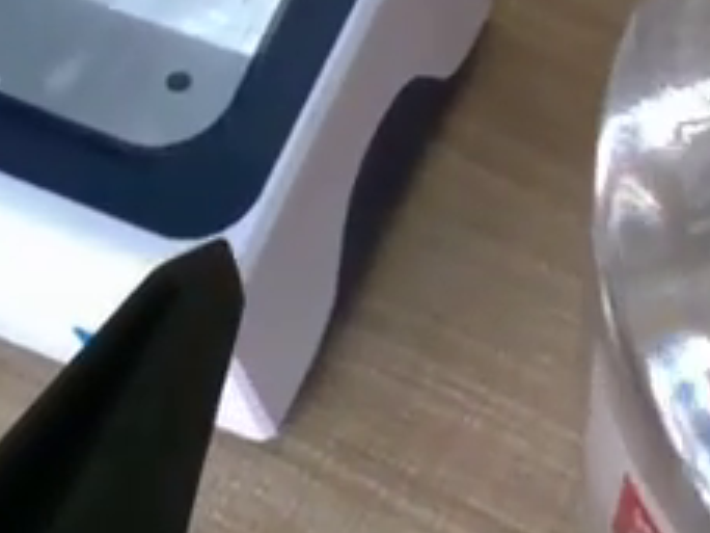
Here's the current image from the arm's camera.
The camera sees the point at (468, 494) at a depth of 7.3 inches.
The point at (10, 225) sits 5.9 inches from the camera.
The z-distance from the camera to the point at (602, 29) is 8.6 inches.
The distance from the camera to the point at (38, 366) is 8.0 inches.
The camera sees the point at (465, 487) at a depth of 7.3 inches.
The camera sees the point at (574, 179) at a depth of 8.1 inches.
